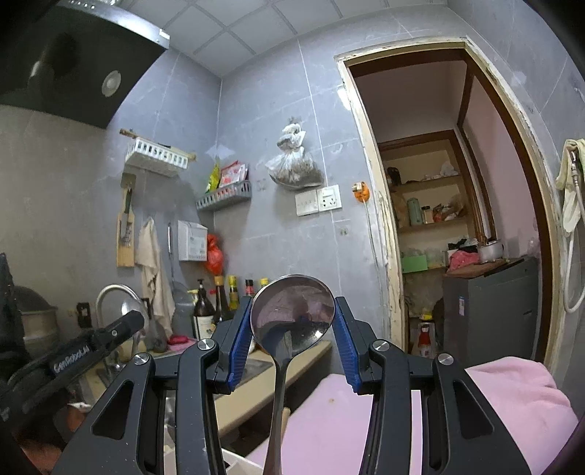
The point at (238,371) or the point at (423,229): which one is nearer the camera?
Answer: Of the point at (238,371) and the point at (423,229), nearest the camera position is the point at (238,371).
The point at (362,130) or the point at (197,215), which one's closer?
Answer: Between the point at (197,215) and the point at (362,130), the one more in the foreground is the point at (362,130).
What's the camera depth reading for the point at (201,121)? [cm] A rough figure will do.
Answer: The distance from the camera to the point at (201,121) is 104 cm.
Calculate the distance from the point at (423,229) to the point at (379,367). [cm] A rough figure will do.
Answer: The distance separating the point at (423,229) and the point at (379,367) is roughly 205 cm.
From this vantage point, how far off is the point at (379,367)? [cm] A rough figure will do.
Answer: Along the camera's viewing axis, the point at (379,367) is 7 cm out.
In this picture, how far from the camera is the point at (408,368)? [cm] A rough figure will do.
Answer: The camera sees the point at (408,368) at a depth of 6 cm.
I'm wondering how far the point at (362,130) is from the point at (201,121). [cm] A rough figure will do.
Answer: The vector from the point at (201,121) to the point at (362,130) has a length of 85 cm.
